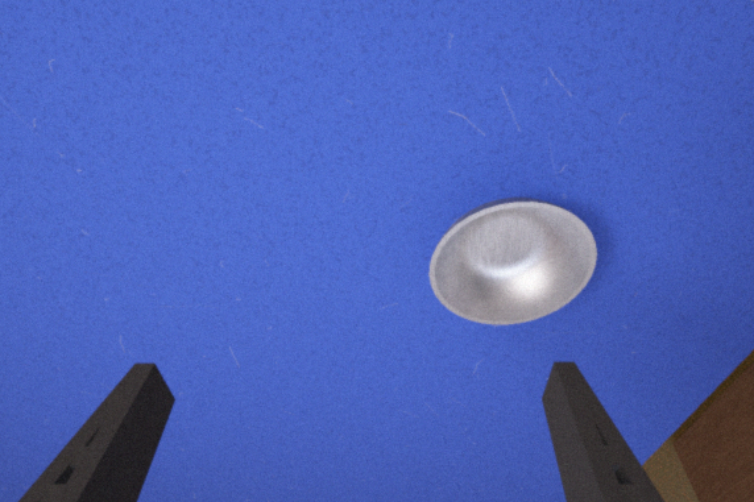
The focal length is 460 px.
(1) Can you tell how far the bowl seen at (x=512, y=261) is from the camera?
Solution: 28.2 centimetres
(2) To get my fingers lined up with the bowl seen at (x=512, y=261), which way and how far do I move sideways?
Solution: Right 7.9 centimetres
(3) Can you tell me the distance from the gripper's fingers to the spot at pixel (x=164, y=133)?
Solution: 19.6 centimetres
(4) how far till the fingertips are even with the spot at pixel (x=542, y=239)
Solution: 15.7 centimetres
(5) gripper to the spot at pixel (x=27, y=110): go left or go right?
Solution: Left
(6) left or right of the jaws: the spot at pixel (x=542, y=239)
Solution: Right
